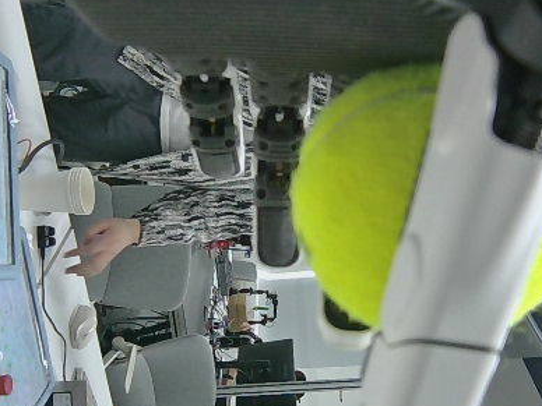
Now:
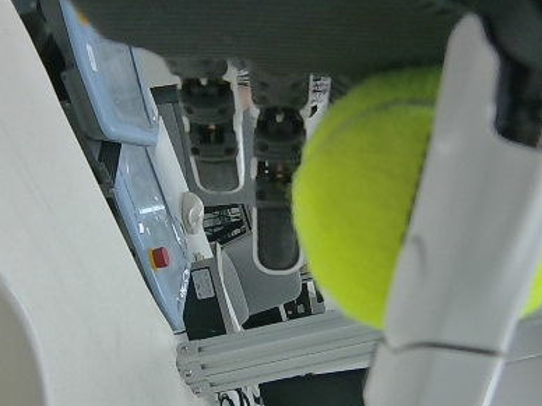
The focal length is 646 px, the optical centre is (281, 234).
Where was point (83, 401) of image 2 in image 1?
out of view
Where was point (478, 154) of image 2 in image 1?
moved
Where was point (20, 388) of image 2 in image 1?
out of view
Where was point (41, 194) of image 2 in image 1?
out of view
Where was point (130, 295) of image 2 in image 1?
out of view
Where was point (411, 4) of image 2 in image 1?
on the gripper
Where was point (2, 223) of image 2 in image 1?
out of view
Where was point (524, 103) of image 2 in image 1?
on the gripper
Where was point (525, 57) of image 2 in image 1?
on the gripper
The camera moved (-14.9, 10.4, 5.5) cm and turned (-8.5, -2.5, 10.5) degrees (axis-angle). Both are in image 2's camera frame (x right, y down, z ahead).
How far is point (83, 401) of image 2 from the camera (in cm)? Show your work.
Same point in image 1: out of view, so can't triangulate
Depth by eye ≈ 46.4 cm
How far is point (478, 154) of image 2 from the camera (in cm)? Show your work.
Same point in image 1: it moved, so can't triangulate
Depth by eye ≈ 7.9 cm
